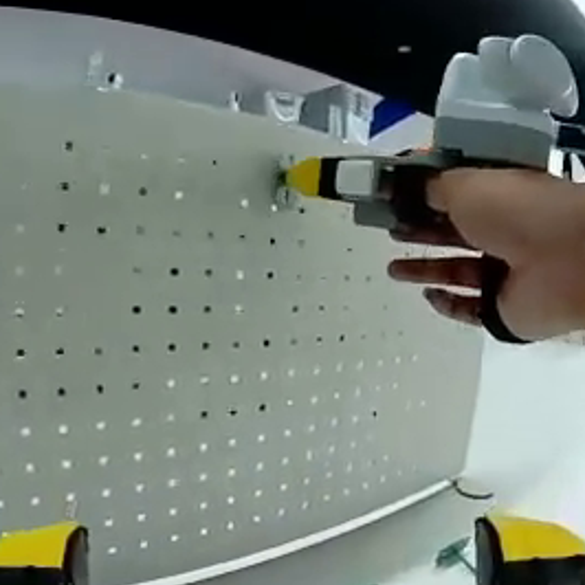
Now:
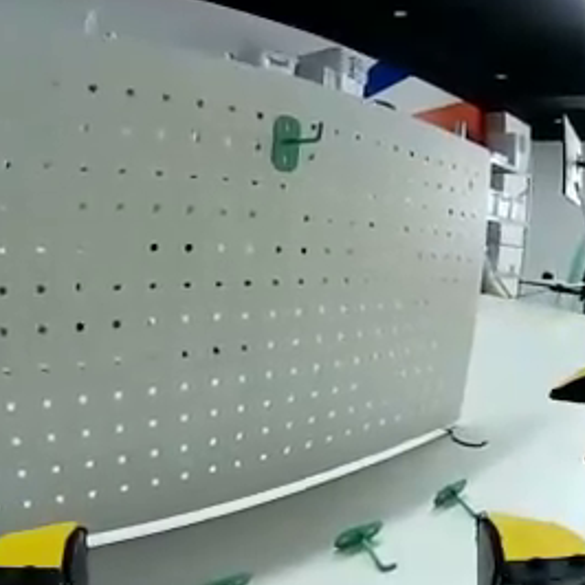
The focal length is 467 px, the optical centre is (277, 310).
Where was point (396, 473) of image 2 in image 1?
[397, 531]
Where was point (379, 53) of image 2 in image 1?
[384, 90]
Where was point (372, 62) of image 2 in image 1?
[378, 99]
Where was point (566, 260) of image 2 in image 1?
hidden
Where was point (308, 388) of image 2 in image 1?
[304, 445]
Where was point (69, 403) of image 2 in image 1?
[52, 467]
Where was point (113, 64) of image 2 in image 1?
[90, 118]
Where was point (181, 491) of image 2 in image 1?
[171, 553]
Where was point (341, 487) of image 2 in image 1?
[339, 547]
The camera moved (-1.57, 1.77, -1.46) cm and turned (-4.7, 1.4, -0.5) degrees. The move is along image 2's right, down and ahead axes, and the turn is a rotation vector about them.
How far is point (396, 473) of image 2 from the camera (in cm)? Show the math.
Same point in image 1: (397, 531)
Lens distortion: too large to triangulate
Depth by eye ≈ 47.5 cm
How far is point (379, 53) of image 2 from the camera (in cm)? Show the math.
Same point in image 1: (384, 90)
Lens distortion: too large to triangulate
Depth by eye ≈ 345.2 cm
